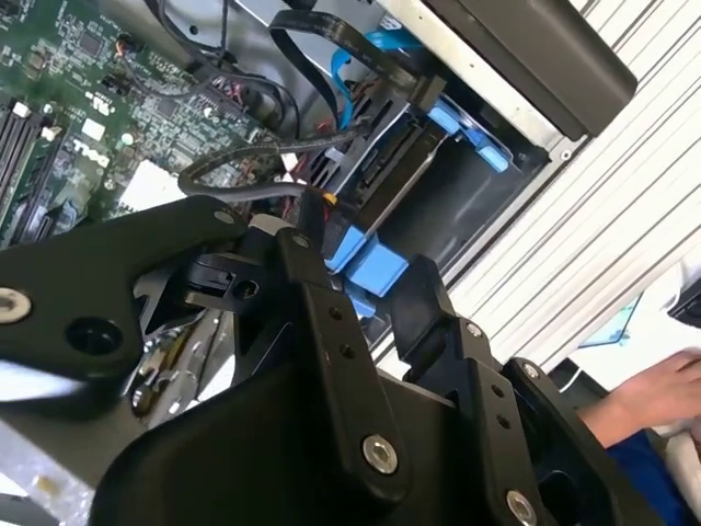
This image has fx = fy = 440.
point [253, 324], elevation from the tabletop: 25.9 centimetres
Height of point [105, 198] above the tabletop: 1.8 centimetres
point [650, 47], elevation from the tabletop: 0.0 centimetres
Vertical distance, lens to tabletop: 34.8 centimetres
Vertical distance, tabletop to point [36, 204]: 2.5 centimetres
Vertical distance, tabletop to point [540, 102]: 15.8 centimetres
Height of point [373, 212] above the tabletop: 14.3 centimetres
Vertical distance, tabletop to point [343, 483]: 31.1 centimetres
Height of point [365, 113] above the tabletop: 10.7 centimetres
